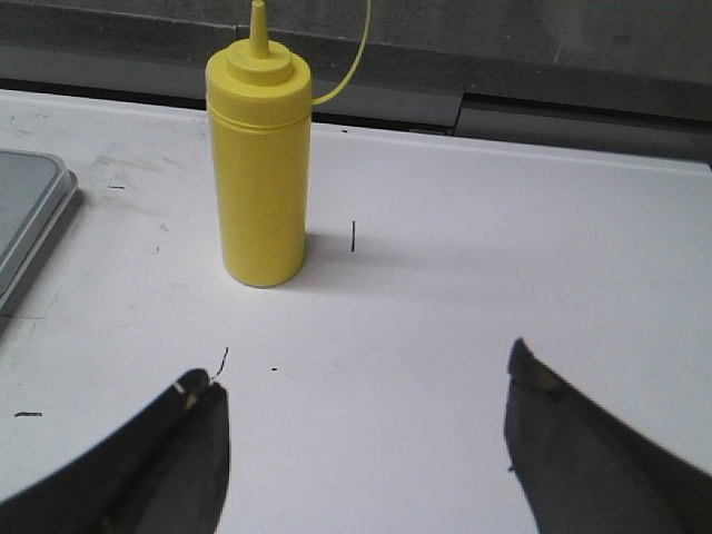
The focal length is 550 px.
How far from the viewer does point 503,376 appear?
390 millimetres

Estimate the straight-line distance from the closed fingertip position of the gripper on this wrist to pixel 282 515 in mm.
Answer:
229

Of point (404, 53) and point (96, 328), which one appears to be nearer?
point (96, 328)

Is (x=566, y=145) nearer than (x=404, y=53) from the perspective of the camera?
No

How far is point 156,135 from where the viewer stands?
1.764ft

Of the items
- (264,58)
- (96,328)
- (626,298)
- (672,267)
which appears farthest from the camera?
(672,267)

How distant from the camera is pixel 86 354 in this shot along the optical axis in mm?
367

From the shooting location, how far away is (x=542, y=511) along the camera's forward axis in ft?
0.317

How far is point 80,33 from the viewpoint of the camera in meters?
0.513

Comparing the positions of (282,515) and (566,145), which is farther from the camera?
(566,145)

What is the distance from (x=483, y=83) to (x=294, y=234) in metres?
0.269

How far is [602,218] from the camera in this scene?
1.719 feet

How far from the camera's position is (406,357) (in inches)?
15.45

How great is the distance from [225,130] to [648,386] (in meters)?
0.340

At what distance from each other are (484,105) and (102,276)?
0.401 m

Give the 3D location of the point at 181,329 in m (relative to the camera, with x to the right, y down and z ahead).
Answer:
(-0.121, 0.054, 0.389)

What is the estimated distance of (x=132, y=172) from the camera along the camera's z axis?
49.8 centimetres

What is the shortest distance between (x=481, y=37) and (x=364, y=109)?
13.6 centimetres

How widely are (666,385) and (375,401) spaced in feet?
0.704

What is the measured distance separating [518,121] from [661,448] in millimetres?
550

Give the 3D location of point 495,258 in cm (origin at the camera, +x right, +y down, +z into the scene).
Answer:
(12.3, 0.4, 47.3)

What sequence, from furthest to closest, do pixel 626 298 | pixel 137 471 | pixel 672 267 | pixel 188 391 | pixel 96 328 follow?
pixel 672 267
pixel 626 298
pixel 96 328
pixel 188 391
pixel 137 471

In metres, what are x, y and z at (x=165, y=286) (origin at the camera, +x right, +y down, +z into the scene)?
(-0.141, 0.024, 0.414)

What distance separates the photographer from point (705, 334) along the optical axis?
43.7 centimetres

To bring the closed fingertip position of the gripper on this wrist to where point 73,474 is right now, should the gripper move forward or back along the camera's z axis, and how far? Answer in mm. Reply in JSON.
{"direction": "back", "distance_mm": 42}

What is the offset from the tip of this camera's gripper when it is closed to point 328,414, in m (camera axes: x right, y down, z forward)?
(-0.018, 0.072, 0.240)

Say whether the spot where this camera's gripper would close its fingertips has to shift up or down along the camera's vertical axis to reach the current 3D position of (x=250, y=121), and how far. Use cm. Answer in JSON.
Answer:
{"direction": "up", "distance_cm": 10.7}
